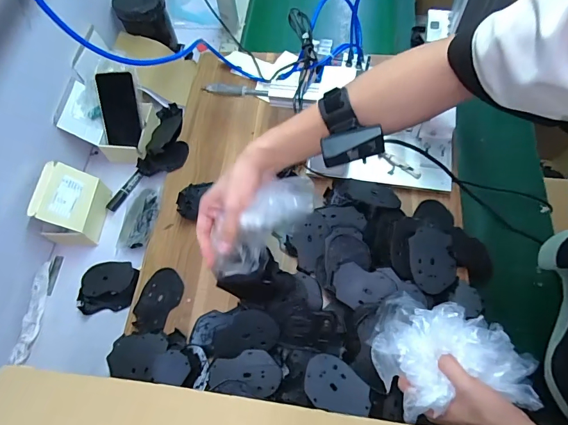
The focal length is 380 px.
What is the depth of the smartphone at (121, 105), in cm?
80.9
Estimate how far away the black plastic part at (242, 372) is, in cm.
59.3
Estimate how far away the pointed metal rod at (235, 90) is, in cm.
78.7
